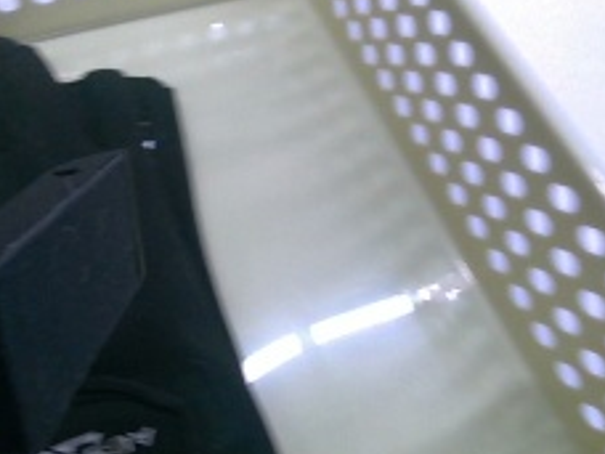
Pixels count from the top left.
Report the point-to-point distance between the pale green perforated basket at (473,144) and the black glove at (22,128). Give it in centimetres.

15.6 centimetres

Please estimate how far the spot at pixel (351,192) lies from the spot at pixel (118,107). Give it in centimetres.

9.5 centimetres

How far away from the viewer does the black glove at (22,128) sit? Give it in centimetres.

20.0 centimetres

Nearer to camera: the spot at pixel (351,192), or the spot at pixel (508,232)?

the spot at pixel (508,232)

